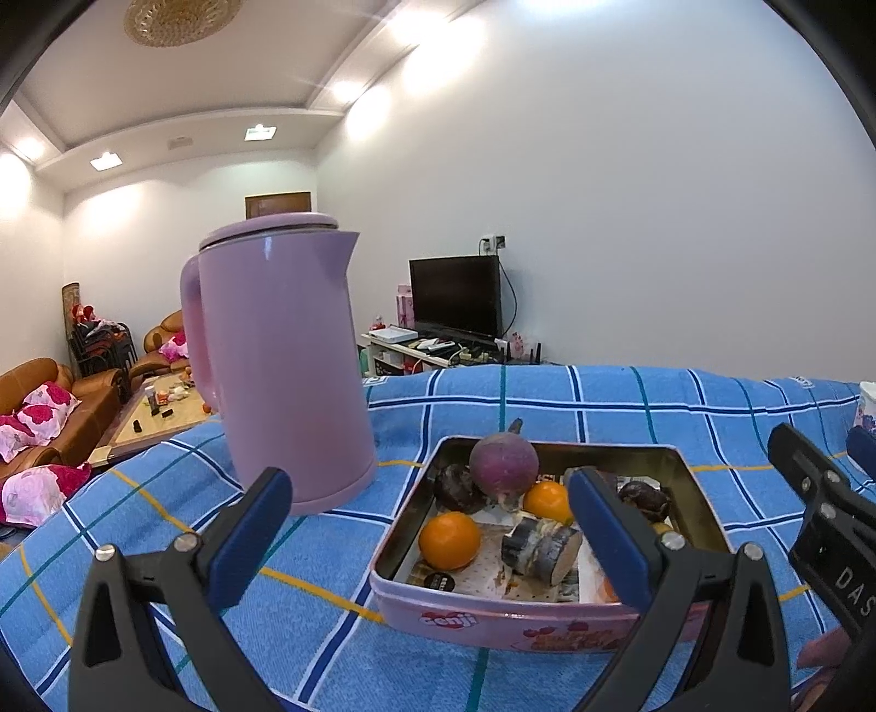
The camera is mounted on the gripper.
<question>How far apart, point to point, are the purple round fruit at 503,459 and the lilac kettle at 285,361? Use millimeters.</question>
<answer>164 mm</answer>
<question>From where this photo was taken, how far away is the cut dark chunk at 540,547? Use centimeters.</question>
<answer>16.5 cm</answer>
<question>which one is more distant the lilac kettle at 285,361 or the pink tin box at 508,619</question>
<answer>the lilac kettle</answer>
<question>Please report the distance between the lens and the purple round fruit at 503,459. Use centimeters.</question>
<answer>21.7 cm</answer>
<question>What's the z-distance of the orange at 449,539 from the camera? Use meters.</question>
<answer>0.184 m</answer>
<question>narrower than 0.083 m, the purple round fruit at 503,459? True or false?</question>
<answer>true</answer>
